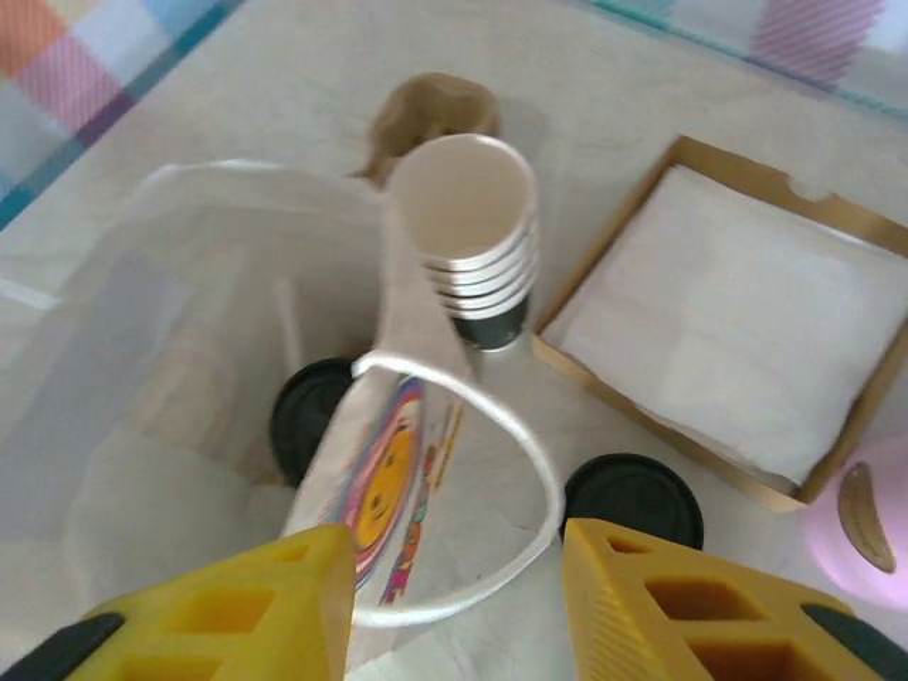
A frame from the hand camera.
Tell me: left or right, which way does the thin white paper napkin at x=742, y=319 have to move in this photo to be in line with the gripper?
Left
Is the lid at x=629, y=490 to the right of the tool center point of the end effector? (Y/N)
Y
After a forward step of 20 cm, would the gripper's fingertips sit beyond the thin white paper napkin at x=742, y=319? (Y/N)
N
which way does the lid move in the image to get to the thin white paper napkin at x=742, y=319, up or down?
Up
